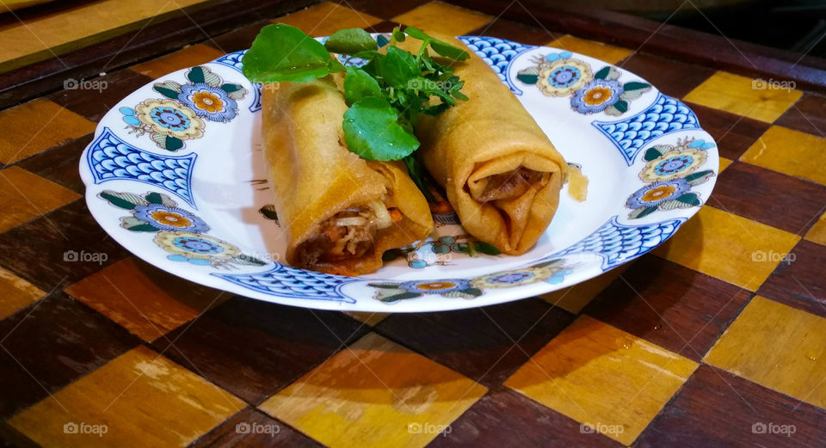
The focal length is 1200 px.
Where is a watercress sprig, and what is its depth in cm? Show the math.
Position in the image: (367, 83)
Edges: (252, 44), (448, 107)
Span in pixels = sqrt((448 - 252)**2 + (107 - 44)**2) = 206 px
True span ~ 7.5 cm
Distance = focal length * true span / span in pixels = 1200 * 7.5 / 206 = 43.7 cm
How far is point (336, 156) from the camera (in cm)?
41.9
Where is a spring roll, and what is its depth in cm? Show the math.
Position in the image: (492, 159)
Edges: (435, 33), (530, 247)
Span in pixels = sqrt((530 - 435)**2 + (247 - 33)**2) = 234 px
True span ~ 8.3 cm
Distance = focal length * true span / span in pixels = 1200 * 8.3 / 234 = 42.6 cm
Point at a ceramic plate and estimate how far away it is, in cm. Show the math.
Position in the image: (235, 234)
Edges: (89, 195), (712, 178)
Span in pixels = sqrt((712 - 89)**2 + (195 - 178)**2) = 623 px
True span ~ 22.7 cm
Distance = focal length * true span / span in pixels = 1200 * 22.7 / 623 = 43.7 cm
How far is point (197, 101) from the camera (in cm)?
49.0
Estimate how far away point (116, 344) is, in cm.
37.5
